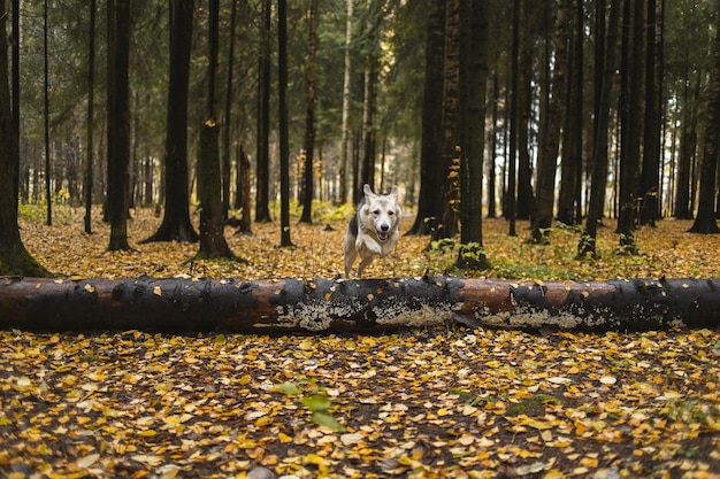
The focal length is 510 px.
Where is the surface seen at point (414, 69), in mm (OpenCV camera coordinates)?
(2243, -6990, 21062)

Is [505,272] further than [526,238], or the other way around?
[526,238]

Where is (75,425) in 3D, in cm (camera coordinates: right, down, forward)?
(-218, 142, 392)

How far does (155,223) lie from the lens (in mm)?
22281

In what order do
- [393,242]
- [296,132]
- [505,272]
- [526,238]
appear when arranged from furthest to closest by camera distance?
1. [296,132]
2. [526,238]
3. [505,272]
4. [393,242]

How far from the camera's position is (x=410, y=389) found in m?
4.92

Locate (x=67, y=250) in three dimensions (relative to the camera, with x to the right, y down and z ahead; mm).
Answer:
(-7031, 276, 12320)

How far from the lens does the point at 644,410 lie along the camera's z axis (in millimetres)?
3955

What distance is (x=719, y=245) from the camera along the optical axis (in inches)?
549

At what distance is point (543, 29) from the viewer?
19.8 metres

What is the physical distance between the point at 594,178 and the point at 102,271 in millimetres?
10209

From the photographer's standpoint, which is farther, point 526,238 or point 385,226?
point 526,238

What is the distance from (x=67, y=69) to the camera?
708 inches

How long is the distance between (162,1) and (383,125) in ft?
35.4

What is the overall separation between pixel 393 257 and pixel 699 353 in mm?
7022

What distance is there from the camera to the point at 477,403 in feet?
14.6

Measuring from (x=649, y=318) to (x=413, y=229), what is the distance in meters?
11.5

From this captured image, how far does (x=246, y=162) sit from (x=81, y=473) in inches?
545

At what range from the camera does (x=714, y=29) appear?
22266 millimetres

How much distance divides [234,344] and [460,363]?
2704mm

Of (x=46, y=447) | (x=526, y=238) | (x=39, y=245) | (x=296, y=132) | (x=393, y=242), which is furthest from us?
(x=296, y=132)

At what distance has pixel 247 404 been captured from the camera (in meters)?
4.57

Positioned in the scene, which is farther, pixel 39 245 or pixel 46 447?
pixel 39 245
